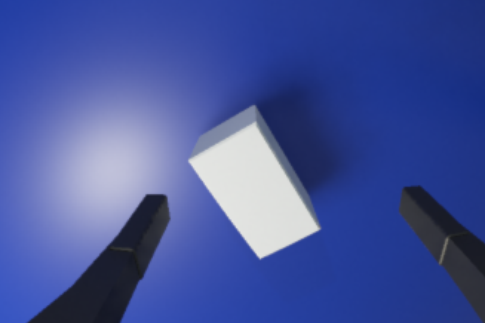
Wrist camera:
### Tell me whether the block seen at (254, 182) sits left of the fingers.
yes

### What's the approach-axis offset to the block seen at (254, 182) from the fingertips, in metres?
0.069 m

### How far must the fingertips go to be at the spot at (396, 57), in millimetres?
164 mm

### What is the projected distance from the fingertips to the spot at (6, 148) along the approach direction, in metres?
0.112 m

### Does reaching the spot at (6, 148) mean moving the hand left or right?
left

